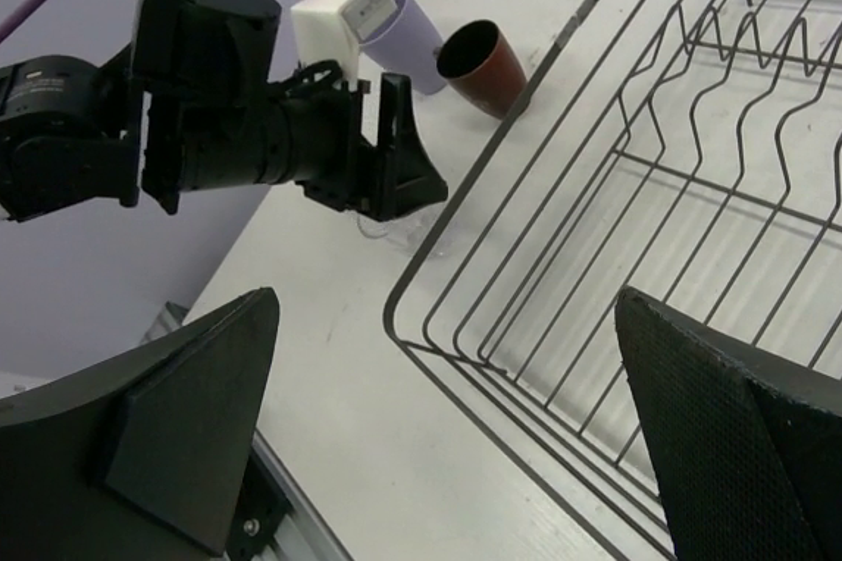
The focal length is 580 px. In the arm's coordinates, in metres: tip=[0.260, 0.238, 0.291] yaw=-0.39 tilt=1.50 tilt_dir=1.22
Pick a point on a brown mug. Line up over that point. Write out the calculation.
Brown mug: at (487, 75)
Spot straight below the gripper: (714, 470)
Offset right in the image ≈ -0.090 m
Offset up in the image ≈ 0.322 m
Image right, in the arm's axes = (cos(yaw), sin(yaw)) = (cos(-0.39), sin(-0.39)) = (0.925, -0.380)
Image up, in the arm's axes = (-sin(yaw), cos(yaw)) = (0.380, 0.925)
Move = offset right · image right + offset up · image up = -0.090 · (0.925, -0.380) + 0.322 · (0.380, 0.925) = (0.039, 0.332) m
New position = tip + move = (0.260, 0.238) + (0.039, 0.332) = (0.299, 0.570) m
Length of the move = √(0.039² + 0.332²) = 0.334 m
Lined up before the move (within 0.02 m)? 0.334 ≥ 0.02, so no
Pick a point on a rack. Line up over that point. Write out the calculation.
Rack: at (719, 165)
Spot straight below the gripper: (714, 470)
Offset right in the image ≈ 0.057 m
Offset up in the image ≈ 0.203 m
Image right, in the arm's axes = (cos(yaw), sin(yaw)) = (cos(-0.39), sin(-0.39)) = (0.925, -0.380)
Image up, in the arm's axes = (-sin(yaw), cos(yaw)) = (0.380, 0.925)
Move = offset right · image right + offset up · image up = 0.057 · (0.925, -0.380) + 0.203 · (0.380, 0.925) = (0.130, 0.166) m
New position = tip + move = (0.260, 0.238) + (0.130, 0.166) = (0.390, 0.404) m
Length of the move = √(0.130² + 0.166²) = 0.211 m
Lined up before the move (within 0.02 m)? 0.211 ≥ 0.02, so no
